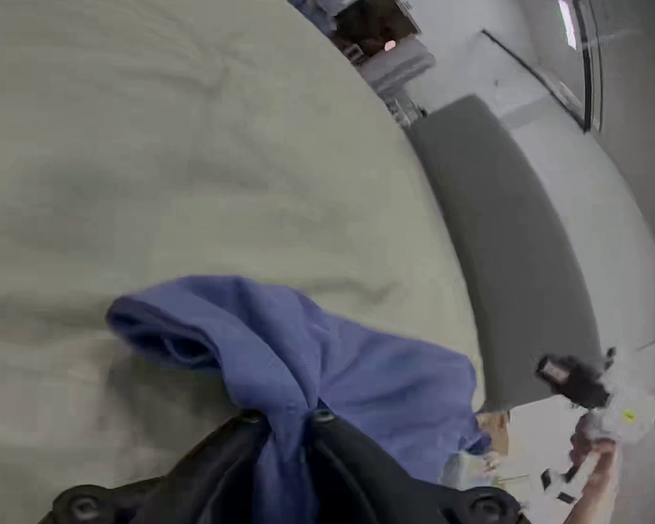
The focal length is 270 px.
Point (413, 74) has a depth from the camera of 535 cm.
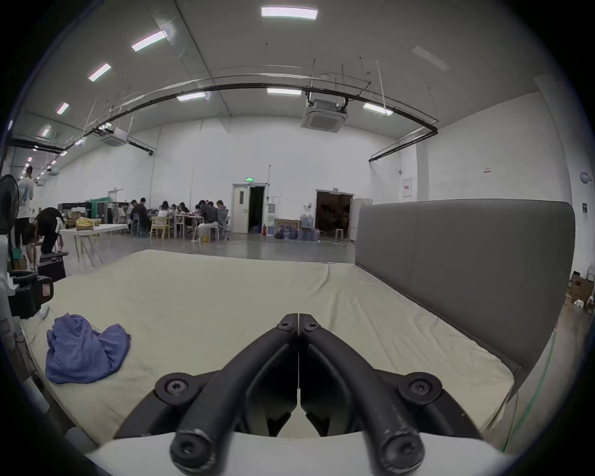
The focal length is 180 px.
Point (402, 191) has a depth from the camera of 726 cm.
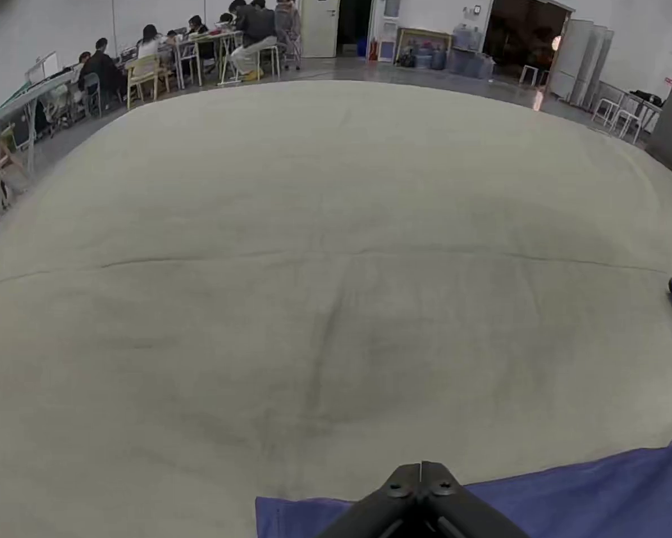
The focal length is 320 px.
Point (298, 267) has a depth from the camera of 27 cm.
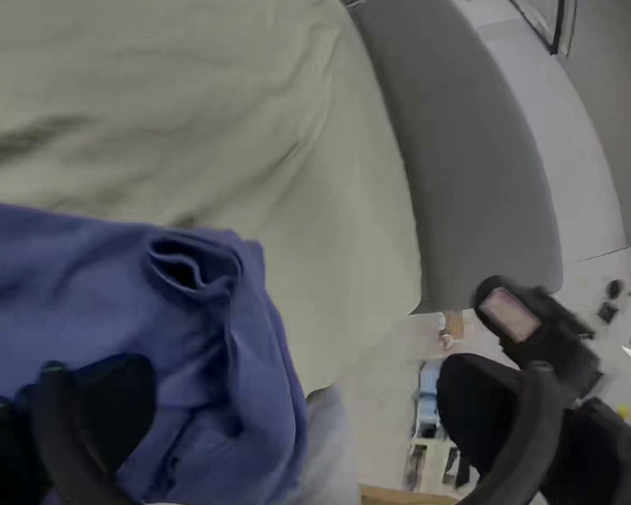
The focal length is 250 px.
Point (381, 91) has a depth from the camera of 84 cm.
